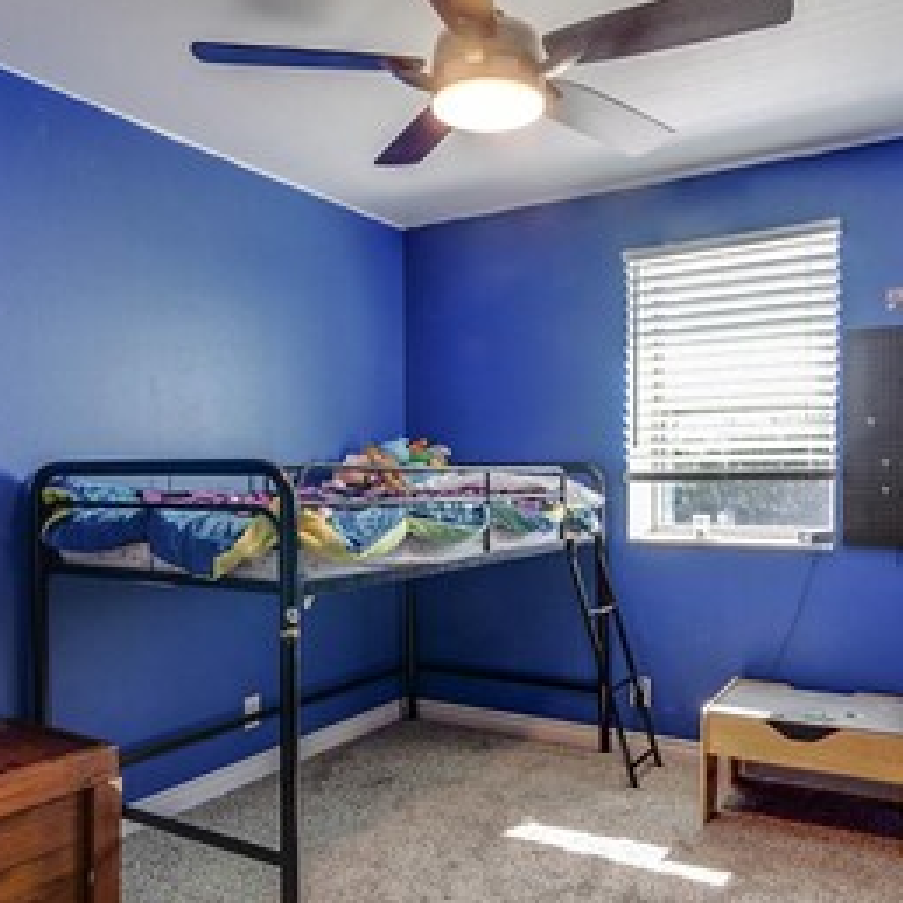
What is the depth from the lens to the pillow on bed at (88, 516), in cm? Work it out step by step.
Edges: (45, 519), (146, 519)
Physical size parallel to the image plane ≈ 30.4 cm
Size in pixels = 146 − 45 = 101 px
Focal length ≈ 890 px
Distance = focal length × physical size / size in pixels = 890 × 30.4 / 101 = 267.9 cm
